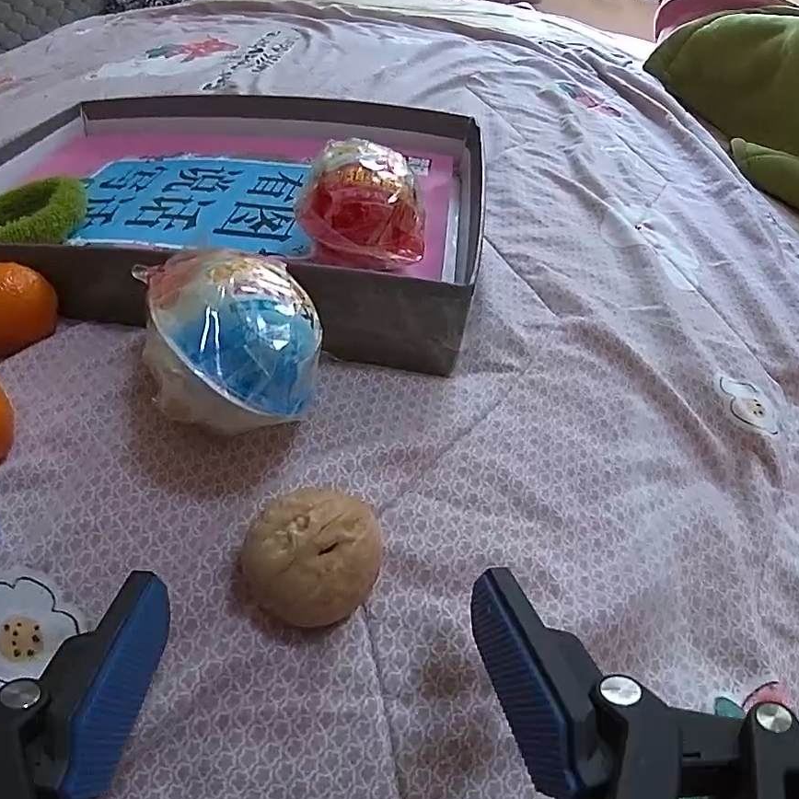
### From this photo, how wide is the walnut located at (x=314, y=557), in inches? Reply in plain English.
To grasp the walnut located at (x=314, y=557), the gripper must open about 1.3 inches.

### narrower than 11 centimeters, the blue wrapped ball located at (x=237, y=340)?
Yes.

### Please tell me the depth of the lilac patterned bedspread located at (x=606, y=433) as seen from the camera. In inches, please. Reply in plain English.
The z-distance from the camera to the lilac patterned bedspread located at (x=606, y=433) is 7.1 inches.

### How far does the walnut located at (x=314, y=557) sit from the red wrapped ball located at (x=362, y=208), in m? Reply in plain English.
The red wrapped ball located at (x=362, y=208) and the walnut located at (x=314, y=557) are 0.137 meters apart.

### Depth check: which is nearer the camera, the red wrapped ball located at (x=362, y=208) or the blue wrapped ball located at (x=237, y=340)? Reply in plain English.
In the depth comparison of the red wrapped ball located at (x=362, y=208) and the blue wrapped ball located at (x=237, y=340), the closer one is the blue wrapped ball.

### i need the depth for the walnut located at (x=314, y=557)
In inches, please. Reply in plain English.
The walnut located at (x=314, y=557) lies at roughly 4.9 inches from the camera.

